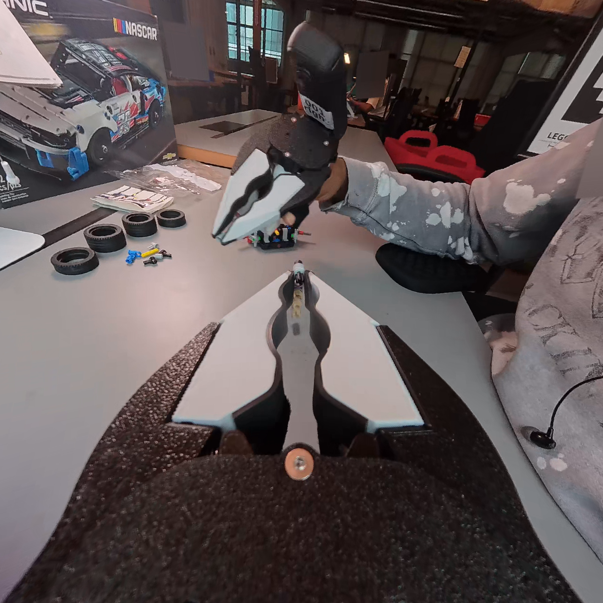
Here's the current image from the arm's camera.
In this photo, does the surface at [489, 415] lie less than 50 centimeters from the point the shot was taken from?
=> Yes
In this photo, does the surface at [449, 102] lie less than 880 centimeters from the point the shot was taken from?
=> Yes
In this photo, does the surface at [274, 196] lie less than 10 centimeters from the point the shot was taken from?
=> No
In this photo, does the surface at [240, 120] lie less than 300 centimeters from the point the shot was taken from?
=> Yes
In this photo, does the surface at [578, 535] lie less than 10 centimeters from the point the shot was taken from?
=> No
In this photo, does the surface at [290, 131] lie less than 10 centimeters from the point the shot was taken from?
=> No
